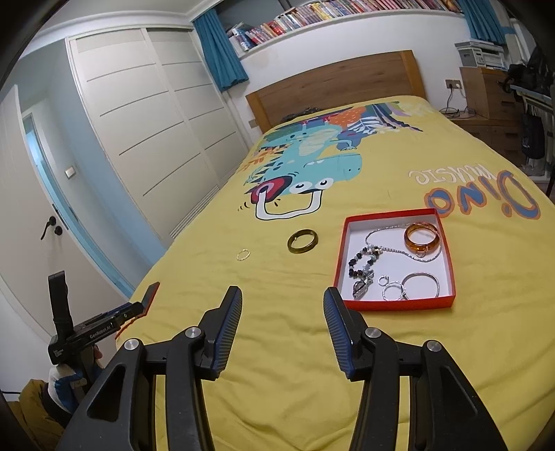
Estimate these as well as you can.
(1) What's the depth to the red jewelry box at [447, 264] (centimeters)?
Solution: 27.8 centimeters
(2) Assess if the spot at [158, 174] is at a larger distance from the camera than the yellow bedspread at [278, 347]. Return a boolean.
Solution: True
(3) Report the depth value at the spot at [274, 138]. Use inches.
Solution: 59.0 inches
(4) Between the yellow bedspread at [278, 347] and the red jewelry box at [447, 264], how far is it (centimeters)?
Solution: 32.5 centimeters
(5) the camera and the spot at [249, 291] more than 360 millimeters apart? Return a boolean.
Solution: True
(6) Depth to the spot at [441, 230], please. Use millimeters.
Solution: 323 millimeters
